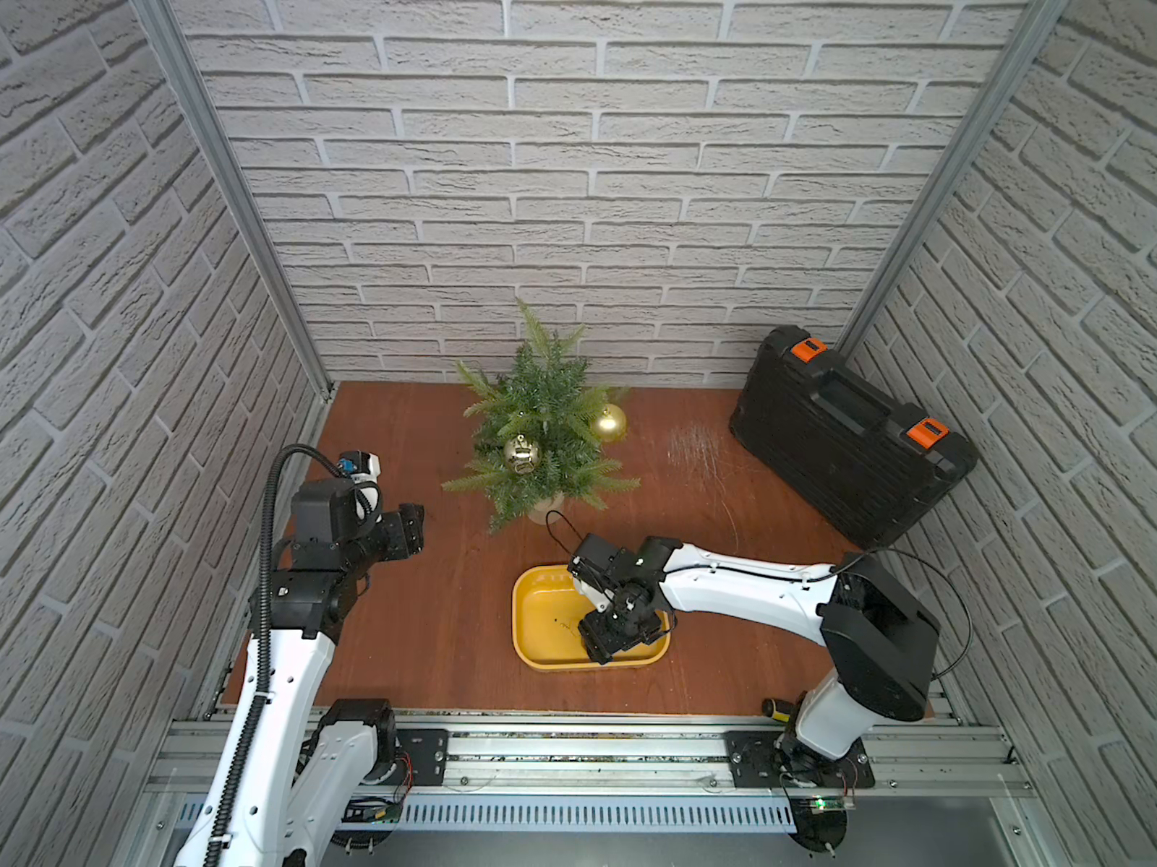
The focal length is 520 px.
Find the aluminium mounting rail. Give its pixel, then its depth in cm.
(993, 758), 78.7 cm
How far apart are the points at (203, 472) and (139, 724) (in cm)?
35.8
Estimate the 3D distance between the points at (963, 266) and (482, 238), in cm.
81.8
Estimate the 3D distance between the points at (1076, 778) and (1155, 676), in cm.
19.9
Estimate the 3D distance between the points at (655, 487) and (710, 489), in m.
0.109
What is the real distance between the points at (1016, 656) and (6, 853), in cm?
126.4
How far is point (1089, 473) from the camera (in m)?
0.649
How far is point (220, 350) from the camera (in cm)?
87.8
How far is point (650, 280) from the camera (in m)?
1.062
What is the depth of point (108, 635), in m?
0.658
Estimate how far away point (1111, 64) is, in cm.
62.8
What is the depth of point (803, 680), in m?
0.838
